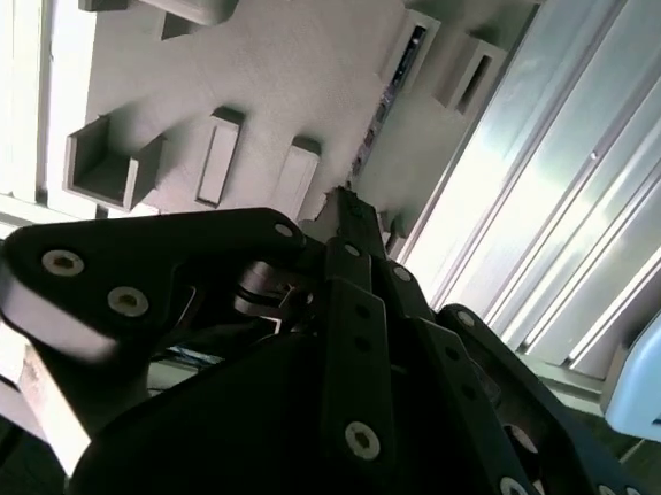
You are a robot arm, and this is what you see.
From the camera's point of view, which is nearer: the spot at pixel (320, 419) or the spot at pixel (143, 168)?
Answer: spot at pixel (320, 419)
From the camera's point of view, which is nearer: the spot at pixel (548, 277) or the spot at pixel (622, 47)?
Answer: spot at pixel (622, 47)
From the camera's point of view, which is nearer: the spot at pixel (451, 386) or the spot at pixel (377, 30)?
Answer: spot at pixel (451, 386)
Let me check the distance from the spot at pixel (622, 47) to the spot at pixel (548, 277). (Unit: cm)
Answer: 14.4
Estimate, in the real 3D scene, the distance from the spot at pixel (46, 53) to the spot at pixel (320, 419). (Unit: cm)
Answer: 27.4
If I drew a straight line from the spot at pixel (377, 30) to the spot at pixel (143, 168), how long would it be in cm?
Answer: 14.4
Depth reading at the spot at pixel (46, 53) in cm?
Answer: 24.7
